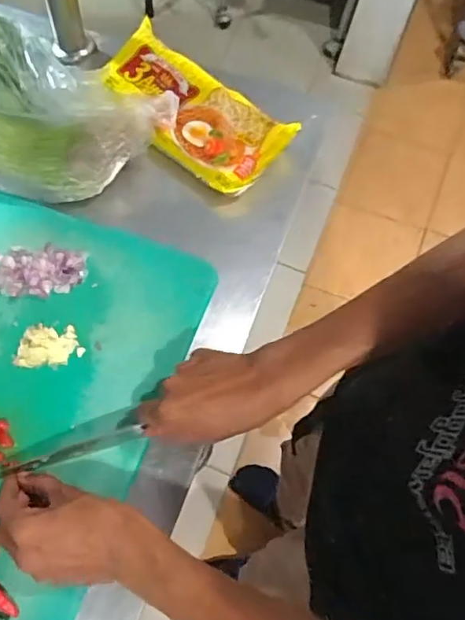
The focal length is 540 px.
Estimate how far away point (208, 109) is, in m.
0.600
